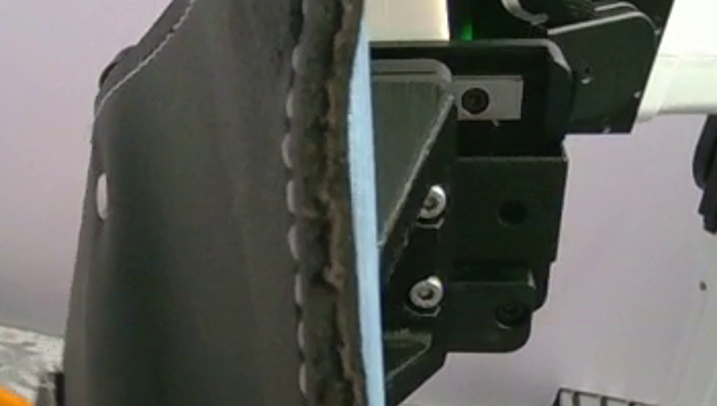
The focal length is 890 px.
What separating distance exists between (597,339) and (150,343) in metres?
0.86

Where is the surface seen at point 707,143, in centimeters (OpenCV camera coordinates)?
(19.6, -3.2, 51.4)

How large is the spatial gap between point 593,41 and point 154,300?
8.03 inches

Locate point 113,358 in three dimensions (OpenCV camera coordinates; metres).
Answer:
(-0.035, 0.022, 0.124)

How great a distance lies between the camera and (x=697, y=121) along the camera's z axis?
82.7 cm

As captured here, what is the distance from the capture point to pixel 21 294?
0.99 m

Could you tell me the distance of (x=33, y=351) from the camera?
35.00 inches

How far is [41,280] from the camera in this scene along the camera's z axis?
3.216 ft

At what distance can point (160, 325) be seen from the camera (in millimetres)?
114

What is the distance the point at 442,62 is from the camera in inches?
7.24

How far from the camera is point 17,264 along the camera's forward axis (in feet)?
3.21

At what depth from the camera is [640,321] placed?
0.91 metres

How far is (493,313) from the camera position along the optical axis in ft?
0.66

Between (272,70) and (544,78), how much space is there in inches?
4.94

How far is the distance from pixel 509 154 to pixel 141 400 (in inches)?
4.18

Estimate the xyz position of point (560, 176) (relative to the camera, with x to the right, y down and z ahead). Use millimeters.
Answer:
(44, -5, 198)
